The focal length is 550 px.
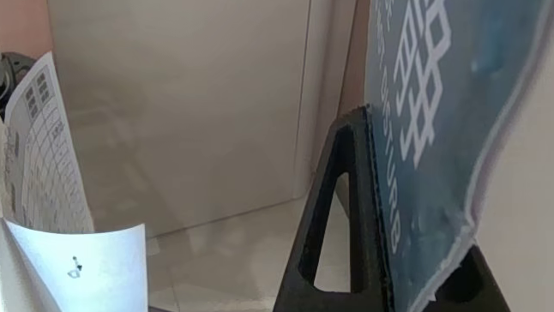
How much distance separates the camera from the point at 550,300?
0.53 meters

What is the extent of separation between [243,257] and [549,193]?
2.450ft

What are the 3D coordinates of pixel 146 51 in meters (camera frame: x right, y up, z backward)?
(-0.195, 0.158, -0.848)

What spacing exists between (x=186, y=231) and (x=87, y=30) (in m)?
0.52

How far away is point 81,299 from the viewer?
0.25m

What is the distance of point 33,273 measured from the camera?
0.801 ft

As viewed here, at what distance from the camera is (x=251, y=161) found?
3.631 ft

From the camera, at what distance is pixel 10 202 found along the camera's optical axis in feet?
0.87

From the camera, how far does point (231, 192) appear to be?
1.15 m

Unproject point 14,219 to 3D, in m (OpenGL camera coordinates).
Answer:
(-0.119, -0.029, -0.260)

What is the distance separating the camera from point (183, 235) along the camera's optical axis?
1.17 m

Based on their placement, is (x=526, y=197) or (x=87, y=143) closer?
(x=526, y=197)

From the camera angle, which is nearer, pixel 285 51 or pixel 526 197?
pixel 526 197

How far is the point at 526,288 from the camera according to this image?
559 mm

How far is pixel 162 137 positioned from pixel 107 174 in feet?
0.38

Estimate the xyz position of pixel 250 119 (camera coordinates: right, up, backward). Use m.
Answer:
(-0.047, 0.067, -1.029)

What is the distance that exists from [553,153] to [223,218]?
0.82 metres

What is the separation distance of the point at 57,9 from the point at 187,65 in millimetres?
212

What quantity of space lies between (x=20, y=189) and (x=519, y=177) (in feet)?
1.41

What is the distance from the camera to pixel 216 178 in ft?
3.62
